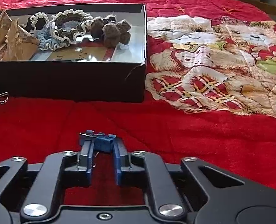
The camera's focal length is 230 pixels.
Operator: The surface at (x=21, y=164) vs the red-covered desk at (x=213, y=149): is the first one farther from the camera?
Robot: No
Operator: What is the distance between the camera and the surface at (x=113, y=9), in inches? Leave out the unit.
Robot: 14.2
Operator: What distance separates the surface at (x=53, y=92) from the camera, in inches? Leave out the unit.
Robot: 8.4
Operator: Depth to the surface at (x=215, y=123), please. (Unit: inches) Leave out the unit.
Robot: 7.7
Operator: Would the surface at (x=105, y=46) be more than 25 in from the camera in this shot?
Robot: No
